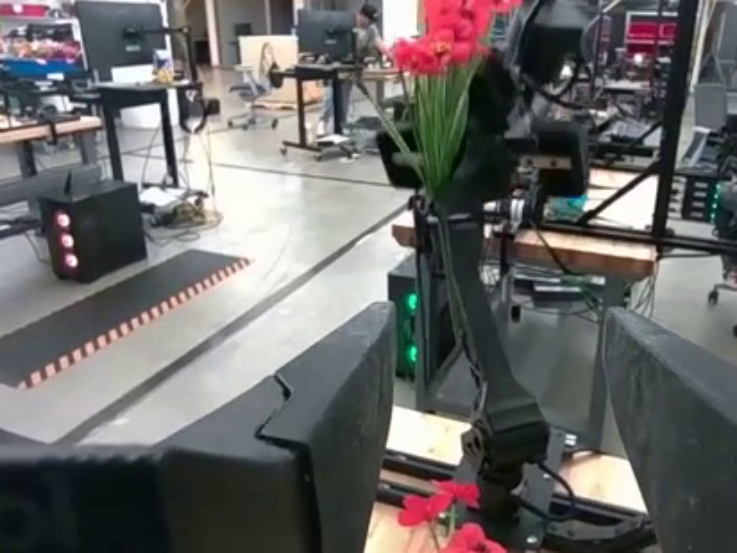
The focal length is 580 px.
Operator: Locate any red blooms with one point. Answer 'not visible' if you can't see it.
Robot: (453, 17)
